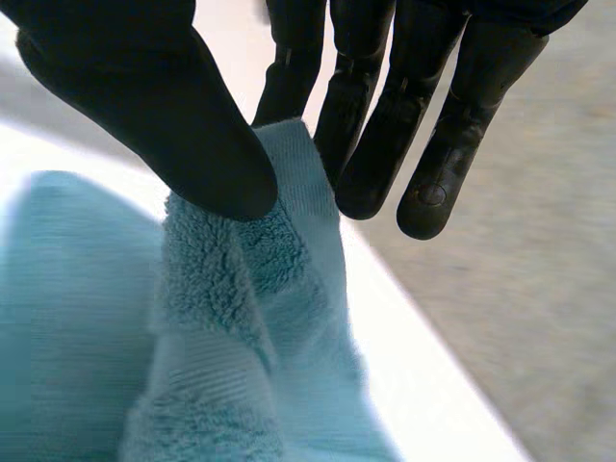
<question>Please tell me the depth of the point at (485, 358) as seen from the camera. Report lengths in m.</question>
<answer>About 0.557 meters.</answer>
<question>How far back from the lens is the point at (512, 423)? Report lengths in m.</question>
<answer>0.513 meters from the camera.</answer>
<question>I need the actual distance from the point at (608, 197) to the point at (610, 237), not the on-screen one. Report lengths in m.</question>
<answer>That's roughly 0.057 meters.</answer>
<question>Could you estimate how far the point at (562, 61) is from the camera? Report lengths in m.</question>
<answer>I'd estimate 0.613 meters.</answer>
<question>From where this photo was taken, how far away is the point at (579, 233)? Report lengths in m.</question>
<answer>About 0.530 meters.</answer>
